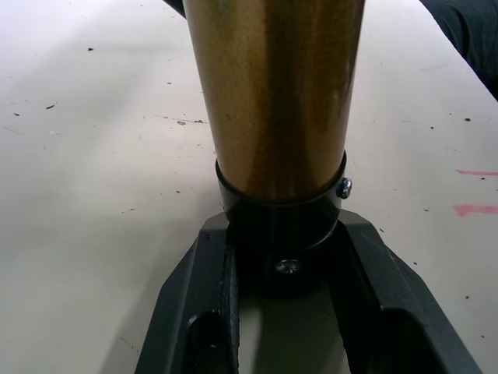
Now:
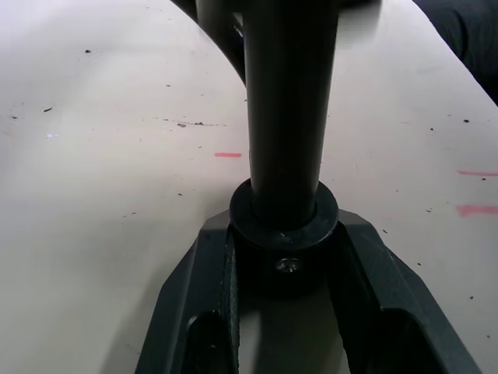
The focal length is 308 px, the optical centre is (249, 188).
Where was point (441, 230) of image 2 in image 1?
[439, 230]
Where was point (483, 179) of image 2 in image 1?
[482, 178]
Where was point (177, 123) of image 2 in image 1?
[176, 121]
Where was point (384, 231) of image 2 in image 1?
[381, 230]
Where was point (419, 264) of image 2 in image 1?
[415, 263]
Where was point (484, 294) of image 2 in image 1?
[480, 294]
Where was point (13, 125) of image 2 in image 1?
[16, 122]
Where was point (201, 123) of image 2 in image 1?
[200, 121]
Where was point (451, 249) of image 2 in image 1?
[449, 249]
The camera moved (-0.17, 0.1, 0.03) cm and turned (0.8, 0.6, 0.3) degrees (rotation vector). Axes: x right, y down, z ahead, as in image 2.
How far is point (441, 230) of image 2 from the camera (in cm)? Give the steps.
Match in image 1: (439, 230)
Lens distortion: small
With the camera's turn undone = (439, 230) rotated by (-0.8, -0.6, -0.3) degrees = (435, 233)
Shift in x = 435 − 441 = -6 px, too small to triangulate
Estimated depth ≈ 10.3 cm
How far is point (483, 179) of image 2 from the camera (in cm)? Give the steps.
Match in image 1: (482, 178)
Lens distortion: small
With the camera's turn undone = (482, 178) rotated by (-0.8, -0.6, -0.3) degrees = (477, 181)
Shift in x = 477 − 483 = -6 px, too small to triangulate
Estimated depth ≈ 12.0 cm
